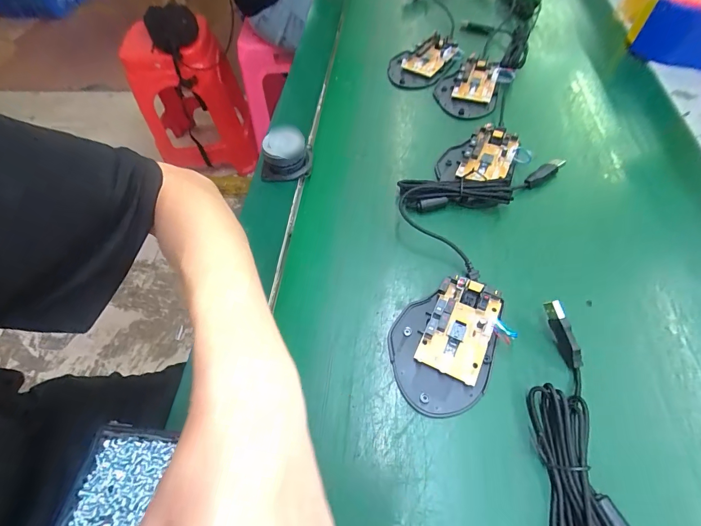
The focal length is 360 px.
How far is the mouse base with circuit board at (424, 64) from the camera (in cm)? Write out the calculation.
Edges: (391, 83), (458, 44)
Actual size ~ 9.7 cm
Size in the image = sqrt((458 - 391)**2 + (83 - 44)**2) = 78 px
Distance = focal length * actual size / size in the image = 360 * 9.7 / 78 = 44.8 cm
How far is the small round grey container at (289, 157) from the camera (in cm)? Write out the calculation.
Edges: (286, 124), (286, 181)
Actual size ~ 5.6 cm
Size in the image = 181 - 124 = 57 px
Distance = focal length * actual size / size in the image = 360 * 5.6 / 57 = 35.4 cm
